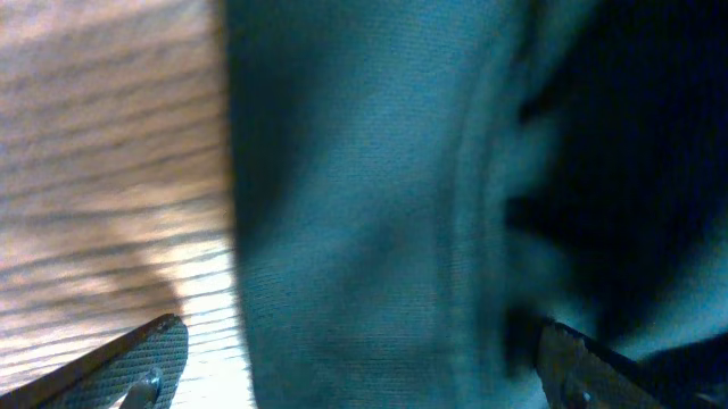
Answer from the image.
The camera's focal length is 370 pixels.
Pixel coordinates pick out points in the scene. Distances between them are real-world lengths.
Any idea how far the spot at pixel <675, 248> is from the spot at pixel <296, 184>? 103 mm
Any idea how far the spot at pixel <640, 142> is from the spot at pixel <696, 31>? 26 mm
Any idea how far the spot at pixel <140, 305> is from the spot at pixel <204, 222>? 30 mm
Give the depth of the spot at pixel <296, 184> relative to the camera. 91 mm
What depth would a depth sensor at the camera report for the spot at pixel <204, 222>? 93 mm
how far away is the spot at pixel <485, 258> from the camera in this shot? 103 mm
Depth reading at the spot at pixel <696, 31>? 84 mm
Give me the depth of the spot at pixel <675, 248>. 99 mm
